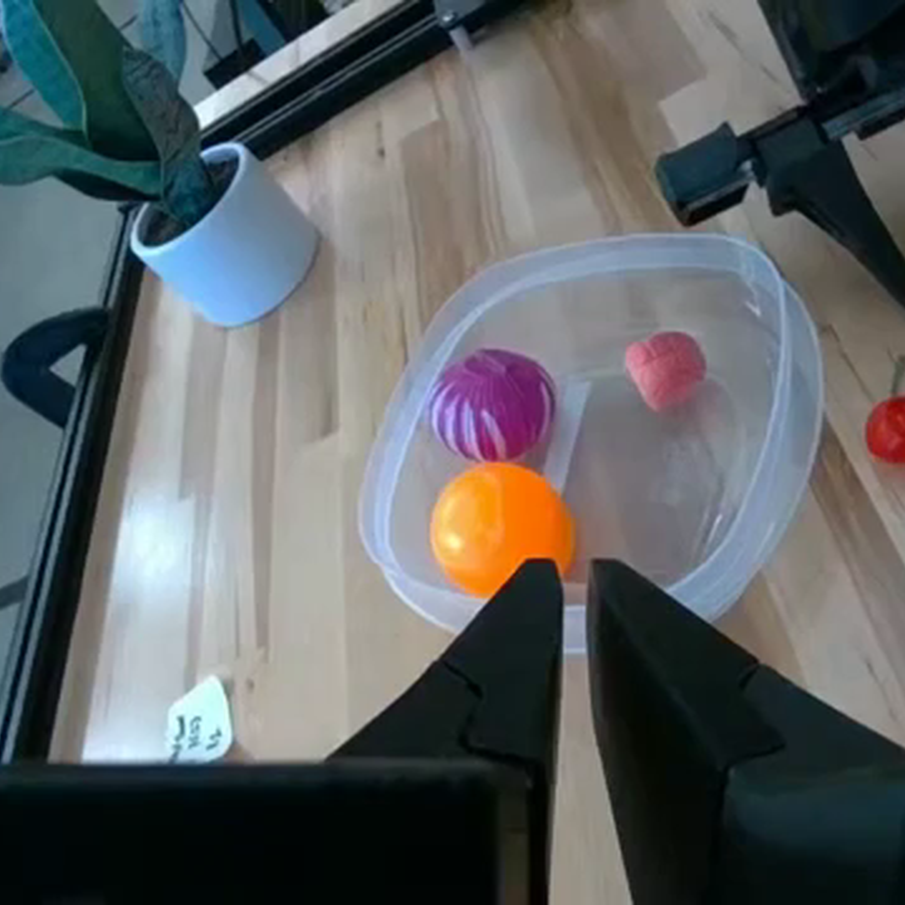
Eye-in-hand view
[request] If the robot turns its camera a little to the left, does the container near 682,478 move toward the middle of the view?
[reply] no
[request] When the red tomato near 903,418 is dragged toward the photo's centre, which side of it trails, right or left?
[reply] right
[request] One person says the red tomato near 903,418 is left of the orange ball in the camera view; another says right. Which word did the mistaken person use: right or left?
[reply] left
